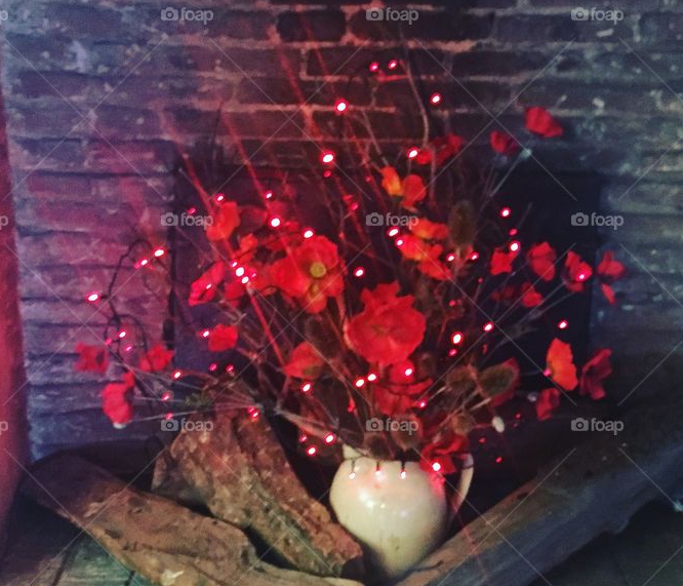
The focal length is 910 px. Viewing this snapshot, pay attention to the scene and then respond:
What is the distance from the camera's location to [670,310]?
227cm

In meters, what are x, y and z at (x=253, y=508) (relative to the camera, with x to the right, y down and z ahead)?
(-0.18, 0.44, 1.83)

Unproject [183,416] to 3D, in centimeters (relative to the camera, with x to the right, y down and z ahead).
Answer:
(-37, 29, 212)

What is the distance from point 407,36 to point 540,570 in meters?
1.18

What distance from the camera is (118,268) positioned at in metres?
2.16

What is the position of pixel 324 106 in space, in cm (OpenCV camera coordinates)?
(-4, -42, 210)

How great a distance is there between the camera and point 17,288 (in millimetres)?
2168

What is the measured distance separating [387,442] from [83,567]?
731 mm

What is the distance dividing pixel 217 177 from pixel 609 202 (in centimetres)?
93

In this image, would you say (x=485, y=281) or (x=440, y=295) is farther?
(x=485, y=281)

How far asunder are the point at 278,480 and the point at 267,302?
373mm

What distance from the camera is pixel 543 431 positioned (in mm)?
2157

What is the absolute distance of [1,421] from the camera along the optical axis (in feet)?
6.72

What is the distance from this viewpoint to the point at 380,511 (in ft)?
5.81

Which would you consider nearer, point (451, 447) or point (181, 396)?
point (451, 447)

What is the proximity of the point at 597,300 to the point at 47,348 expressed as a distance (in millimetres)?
1353

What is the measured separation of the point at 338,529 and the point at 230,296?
514 mm

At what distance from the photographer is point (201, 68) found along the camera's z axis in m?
2.06

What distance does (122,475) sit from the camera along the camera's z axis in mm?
2241

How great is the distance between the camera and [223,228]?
5.80 ft
